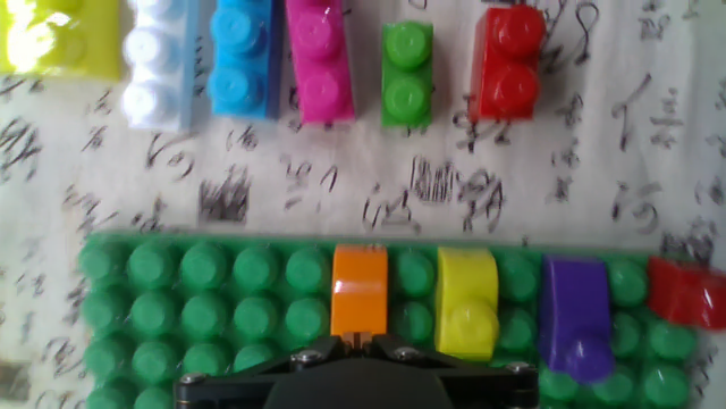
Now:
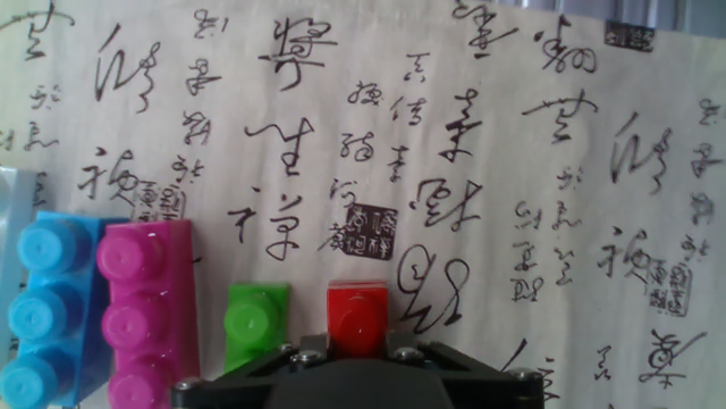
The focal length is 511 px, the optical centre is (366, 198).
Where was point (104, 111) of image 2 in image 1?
out of view
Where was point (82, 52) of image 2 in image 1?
out of view
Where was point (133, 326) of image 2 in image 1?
[318, 30]
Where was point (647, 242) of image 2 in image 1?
out of view
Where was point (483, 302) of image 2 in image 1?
[609, 42]
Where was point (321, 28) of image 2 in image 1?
out of view
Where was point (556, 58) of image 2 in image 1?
out of view
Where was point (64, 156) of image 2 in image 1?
out of view
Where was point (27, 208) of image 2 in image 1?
out of view
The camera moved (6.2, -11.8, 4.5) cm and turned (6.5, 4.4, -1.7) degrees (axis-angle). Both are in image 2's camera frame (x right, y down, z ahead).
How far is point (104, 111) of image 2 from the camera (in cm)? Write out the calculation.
Same point in image 1: out of view, so can't triangulate
Estimated depth ~ 29.2 cm
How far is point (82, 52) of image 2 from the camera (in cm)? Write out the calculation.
Same point in image 1: out of view, so can't triangulate
Estimated depth ~ 29.1 cm
